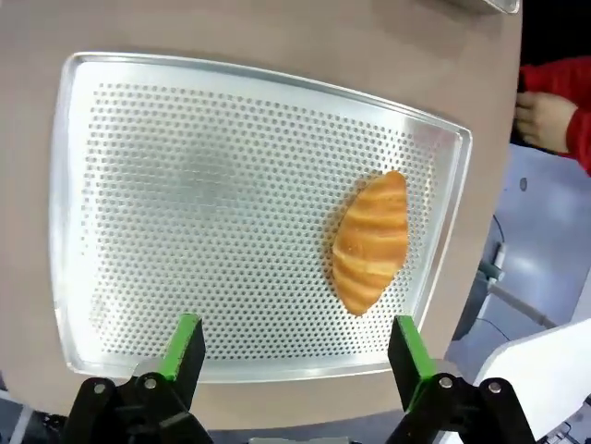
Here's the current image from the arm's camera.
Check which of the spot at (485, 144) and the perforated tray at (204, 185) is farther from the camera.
The spot at (485, 144).
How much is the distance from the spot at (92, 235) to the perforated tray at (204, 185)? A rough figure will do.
112 millimeters.
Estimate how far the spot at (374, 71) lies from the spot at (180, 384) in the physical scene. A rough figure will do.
299 millimeters.
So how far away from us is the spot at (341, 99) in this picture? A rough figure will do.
288 millimeters.
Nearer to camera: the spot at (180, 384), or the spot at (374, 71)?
The spot at (180, 384).
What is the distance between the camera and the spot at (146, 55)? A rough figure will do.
223 millimeters.
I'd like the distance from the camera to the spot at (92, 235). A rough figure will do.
259 millimeters.
